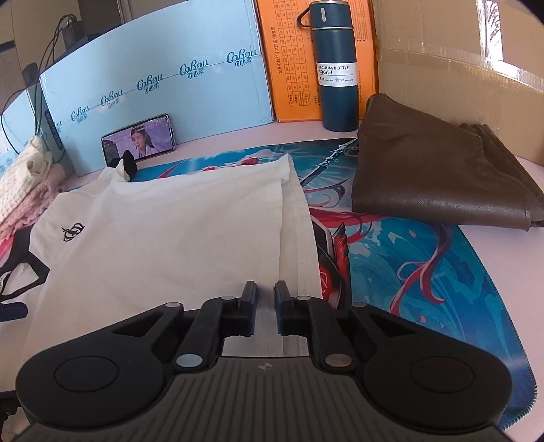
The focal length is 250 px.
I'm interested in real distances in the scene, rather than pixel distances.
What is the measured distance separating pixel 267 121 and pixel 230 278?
14.88 inches

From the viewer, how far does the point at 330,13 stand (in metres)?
0.266

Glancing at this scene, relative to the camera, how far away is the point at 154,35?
326mm

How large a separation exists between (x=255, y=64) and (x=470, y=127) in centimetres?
38.8

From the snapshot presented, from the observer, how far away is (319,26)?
29.2 centimetres

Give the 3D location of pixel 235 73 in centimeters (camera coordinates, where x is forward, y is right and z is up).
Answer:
(40.2, -5.3, 28.2)

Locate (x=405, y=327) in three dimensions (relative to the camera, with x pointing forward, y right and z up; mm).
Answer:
(67, 45, -32)

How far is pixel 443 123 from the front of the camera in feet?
0.812

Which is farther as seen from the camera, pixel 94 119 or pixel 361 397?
pixel 94 119

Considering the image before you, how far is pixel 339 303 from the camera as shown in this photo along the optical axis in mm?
160

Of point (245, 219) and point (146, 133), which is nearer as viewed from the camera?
point (245, 219)

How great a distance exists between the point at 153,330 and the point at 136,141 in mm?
479

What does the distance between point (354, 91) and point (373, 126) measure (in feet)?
0.471

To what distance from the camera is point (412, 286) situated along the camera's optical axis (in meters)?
0.156

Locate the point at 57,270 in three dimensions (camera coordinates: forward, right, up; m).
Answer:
(0.224, -0.246, -0.053)

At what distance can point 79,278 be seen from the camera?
0.213 m

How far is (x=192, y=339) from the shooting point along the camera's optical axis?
0.067m

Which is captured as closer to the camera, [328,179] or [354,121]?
[328,179]

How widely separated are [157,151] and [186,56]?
0.193 metres

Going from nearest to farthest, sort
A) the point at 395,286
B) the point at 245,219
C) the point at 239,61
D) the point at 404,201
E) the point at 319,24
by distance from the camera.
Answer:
the point at 395,286 < the point at 404,201 < the point at 245,219 < the point at 319,24 < the point at 239,61

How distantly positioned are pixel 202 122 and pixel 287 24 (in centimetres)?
25.0

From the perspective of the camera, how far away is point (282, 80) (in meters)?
0.416

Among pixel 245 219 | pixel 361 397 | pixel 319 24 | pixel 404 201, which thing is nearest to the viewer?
pixel 361 397
